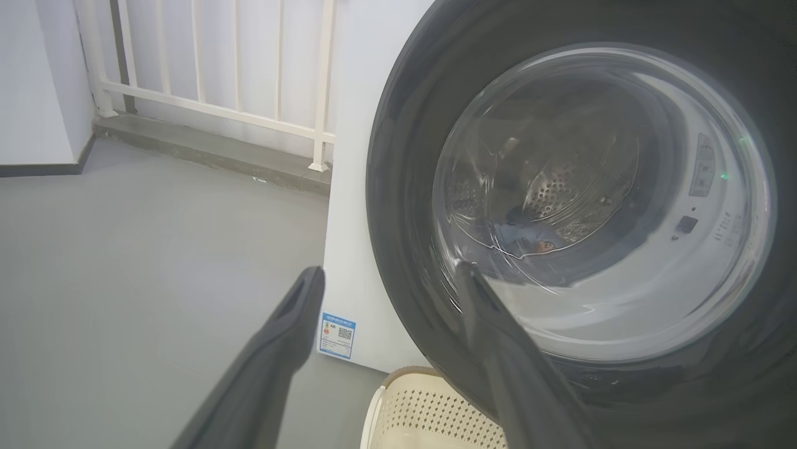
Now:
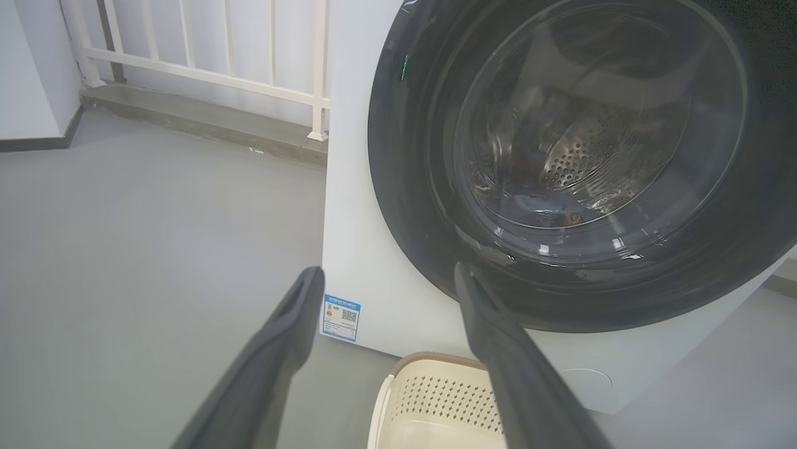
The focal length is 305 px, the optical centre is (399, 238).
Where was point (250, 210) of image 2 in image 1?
[252, 235]
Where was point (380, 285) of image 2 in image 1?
[374, 304]
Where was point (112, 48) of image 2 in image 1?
[127, 82]
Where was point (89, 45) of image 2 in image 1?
[105, 78]
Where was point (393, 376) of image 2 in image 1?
[385, 388]
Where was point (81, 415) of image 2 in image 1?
[90, 424]
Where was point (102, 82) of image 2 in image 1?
[114, 113]
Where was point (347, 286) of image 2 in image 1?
[343, 304]
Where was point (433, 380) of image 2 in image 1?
[422, 394]
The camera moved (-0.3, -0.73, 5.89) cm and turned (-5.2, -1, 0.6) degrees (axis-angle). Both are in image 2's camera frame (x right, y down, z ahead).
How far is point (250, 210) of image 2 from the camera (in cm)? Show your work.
Match in image 1: (252, 235)
Lens distortion: small
Without the rotation = (252, 235) rotated by (5.2, 1, -0.6) degrees = (258, 209)
Shift in x = 258 − 250 = 8 px, too small to triangulate
Estimated depth ≈ 95.0 cm
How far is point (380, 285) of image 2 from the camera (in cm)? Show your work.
Match in image 1: (374, 304)
Lens distortion: small
Without the rotation = (374, 304) rotated by (5.2, 1, -0.6) degrees = (380, 276)
Shift in y = 276 − 285 = -9 px, too small to triangulate
Estimated depth ≈ 50.1 cm
